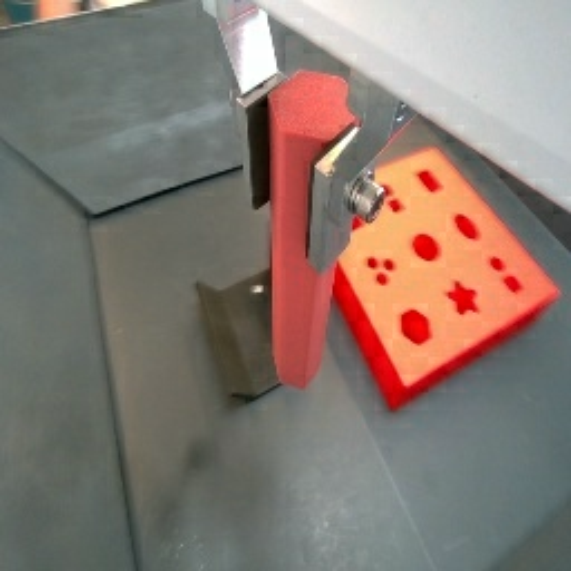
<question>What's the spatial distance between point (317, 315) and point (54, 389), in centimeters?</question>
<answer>28.8 centimeters</answer>
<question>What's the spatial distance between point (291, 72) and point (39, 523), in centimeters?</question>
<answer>55.7 centimeters</answer>
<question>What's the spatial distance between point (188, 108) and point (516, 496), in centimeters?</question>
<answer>56.6 centimeters</answer>
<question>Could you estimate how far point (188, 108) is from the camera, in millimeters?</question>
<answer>543 millimeters</answer>
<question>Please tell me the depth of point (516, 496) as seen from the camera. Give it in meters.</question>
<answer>0.350 meters</answer>
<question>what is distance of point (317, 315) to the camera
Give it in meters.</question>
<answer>0.192 meters</answer>
